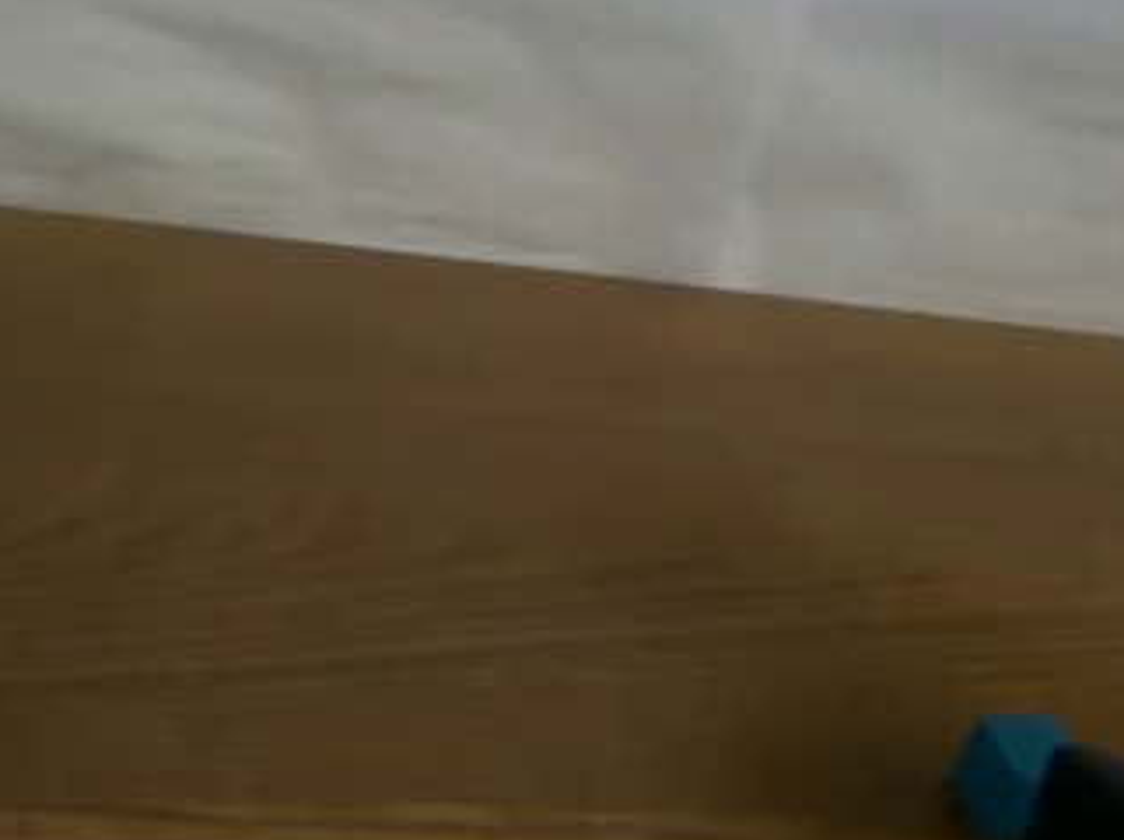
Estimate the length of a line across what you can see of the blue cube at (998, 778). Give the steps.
Actual span ≈ 3.9 cm
Endpoints: (975, 831), (1026, 716)
Apparent span = sqrt((1026 - 975)^2 + (831 - 716)^2) = 126 px
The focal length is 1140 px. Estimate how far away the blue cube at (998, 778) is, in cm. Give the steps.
Depth = focal length * actual span / apparent span = 1140 * 3.9 / 126 = 35.3 cm
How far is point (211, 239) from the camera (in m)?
0.616
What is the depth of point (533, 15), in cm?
58.9
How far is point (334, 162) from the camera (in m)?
0.618
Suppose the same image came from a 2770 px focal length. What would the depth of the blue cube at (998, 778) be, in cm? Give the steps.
Depth = focal length * actual span / apparent span = 2770 * 3.9 / 126 = 85.7 cm
